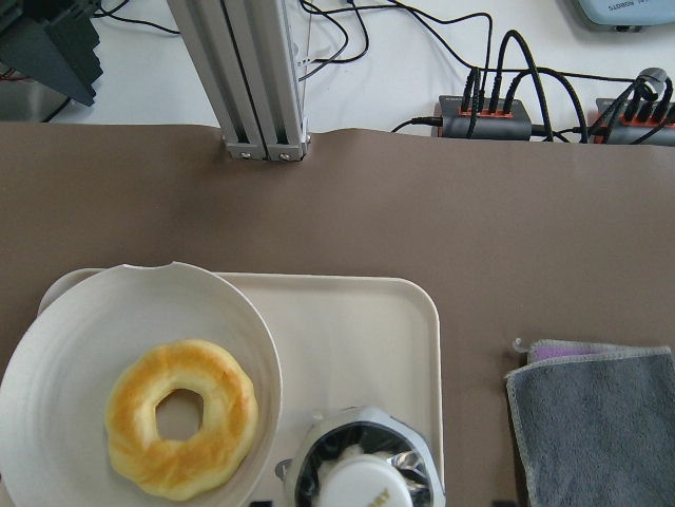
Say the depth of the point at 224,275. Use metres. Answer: About 0.384 m from the camera.
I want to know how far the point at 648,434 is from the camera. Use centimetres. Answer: I'd estimate 34.3 cm.
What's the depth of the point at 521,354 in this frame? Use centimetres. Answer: That's 37.1 cm.
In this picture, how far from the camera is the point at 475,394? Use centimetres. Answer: Close to 36.2 cm.
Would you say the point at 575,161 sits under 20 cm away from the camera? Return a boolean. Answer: False
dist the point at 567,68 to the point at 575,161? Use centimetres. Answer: My estimate is 21.0 cm.
